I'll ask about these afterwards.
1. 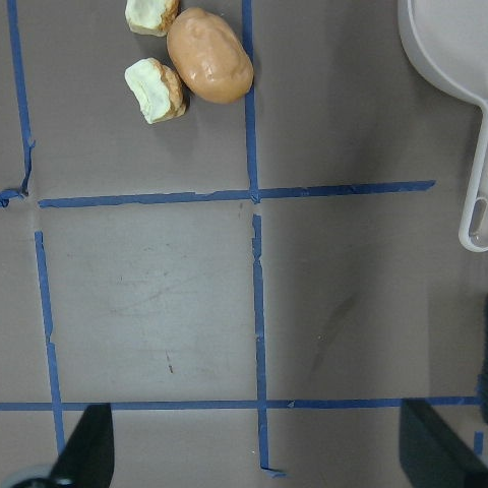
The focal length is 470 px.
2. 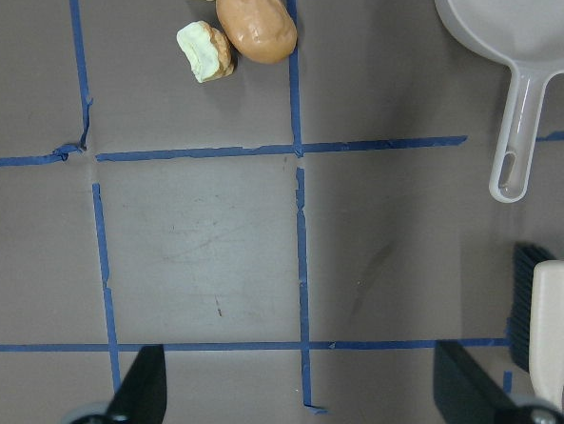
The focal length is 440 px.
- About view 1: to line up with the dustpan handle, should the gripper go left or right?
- right
